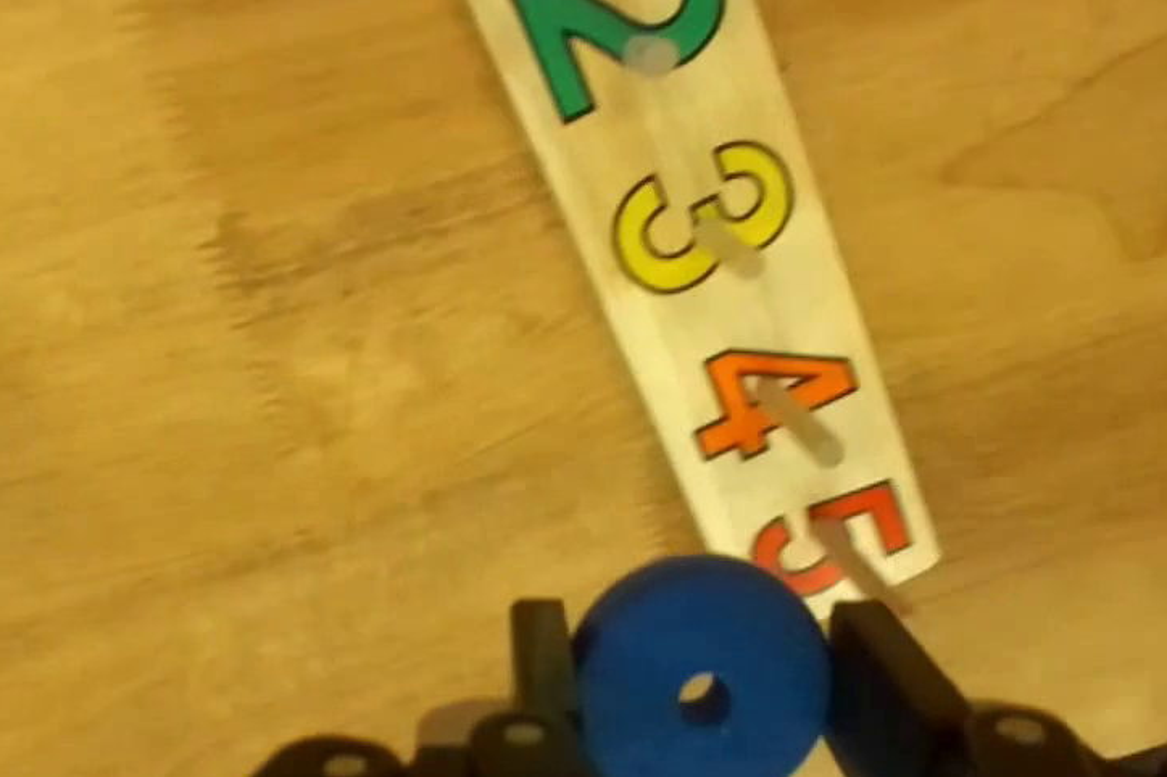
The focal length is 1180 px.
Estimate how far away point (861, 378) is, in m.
0.284
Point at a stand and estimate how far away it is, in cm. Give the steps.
Pixel: (605, 210)
Edges: (599, 306), (826, 209)
Size in the image = sqrt((826 - 599)^2 + (306 - 209)^2) = 247 px
Real size ≈ 5.5 cm
Distance = focal length * real size / size in the image = 1180 * 5.5 / 247 = 26.3 cm
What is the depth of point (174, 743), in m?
0.313
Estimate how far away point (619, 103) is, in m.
0.252
